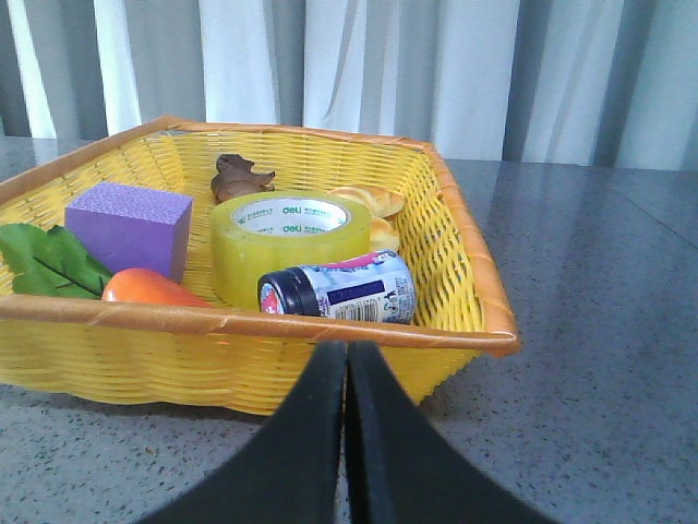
Say the depth of point 280,399. No need to be exact. Answer: roughly 0.25 metres
Tell me how far into the scene point 341,401 sits, measured from the camera. No need to be exact. Answer: roughly 0.09 metres
point 357,218 further from lens than point 418,221 Answer: no
how far away is point 584,23 from the camera in this shot
No need to be exact. Answer: roughly 0.67 metres
What's the depth to point 461,386? No need to be exact. Answer: roughly 0.30 metres
